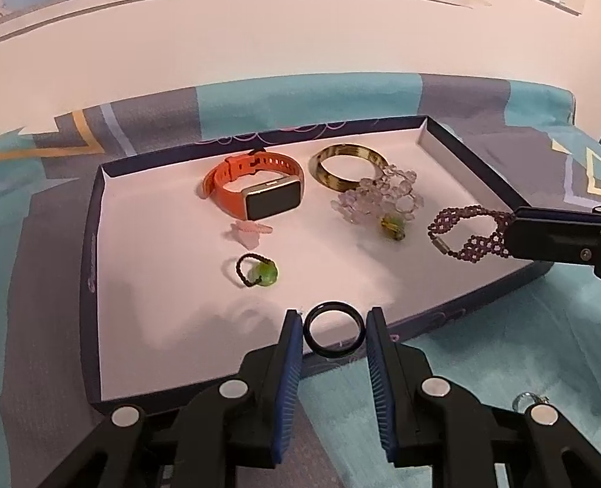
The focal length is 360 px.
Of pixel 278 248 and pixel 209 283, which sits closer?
pixel 209 283

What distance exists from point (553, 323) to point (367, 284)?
0.434ft

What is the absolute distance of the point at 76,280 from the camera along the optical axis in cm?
20.1

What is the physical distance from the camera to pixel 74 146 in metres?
0.286

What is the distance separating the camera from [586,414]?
14.6 cm

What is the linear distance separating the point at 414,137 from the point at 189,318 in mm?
265

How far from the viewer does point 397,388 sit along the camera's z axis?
0.079m

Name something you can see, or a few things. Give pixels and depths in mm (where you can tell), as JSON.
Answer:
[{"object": "tortoiseshell bangle", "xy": [349, 167]}, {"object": "dark-rimmed tray", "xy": [91, 260], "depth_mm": 184}, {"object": "green-stone ring", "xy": [258, 270]}, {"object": "orange watch", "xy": [258, 190], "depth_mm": 231}, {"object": "black ring", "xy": [334, 332]}]

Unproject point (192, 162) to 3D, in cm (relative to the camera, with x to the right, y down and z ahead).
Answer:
(-8.5, -6.3, 26.7)

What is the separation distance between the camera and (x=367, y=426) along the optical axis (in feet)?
0.509

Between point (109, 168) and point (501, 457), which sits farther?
point (109, 168)

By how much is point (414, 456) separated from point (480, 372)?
5.25 inches

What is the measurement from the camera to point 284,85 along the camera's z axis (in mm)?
333

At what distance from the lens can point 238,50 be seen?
307 mm

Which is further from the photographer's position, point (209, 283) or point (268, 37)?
point (268, 37)

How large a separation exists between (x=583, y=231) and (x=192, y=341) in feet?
0.635

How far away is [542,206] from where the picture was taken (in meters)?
0.277

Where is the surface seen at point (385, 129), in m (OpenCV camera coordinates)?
(0.077, -0.106, 0.312)
